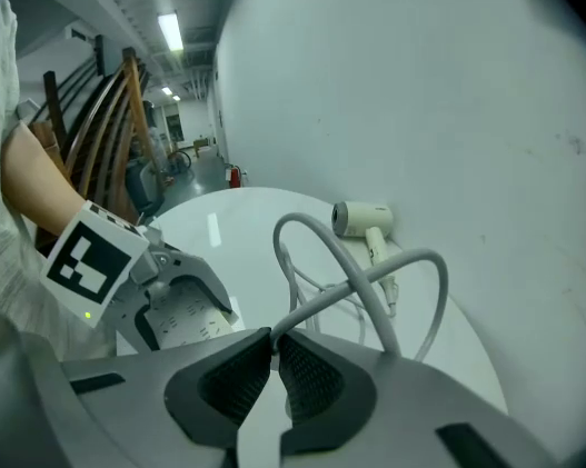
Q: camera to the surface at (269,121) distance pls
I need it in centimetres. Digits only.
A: 81.4
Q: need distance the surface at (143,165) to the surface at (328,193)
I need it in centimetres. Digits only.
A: 218.2
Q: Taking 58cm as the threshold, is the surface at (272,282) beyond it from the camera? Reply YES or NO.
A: NO.
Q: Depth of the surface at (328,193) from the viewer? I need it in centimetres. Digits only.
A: 53.8
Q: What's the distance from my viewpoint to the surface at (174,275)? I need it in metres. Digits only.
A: 0.148
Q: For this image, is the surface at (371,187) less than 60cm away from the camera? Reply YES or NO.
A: YES.
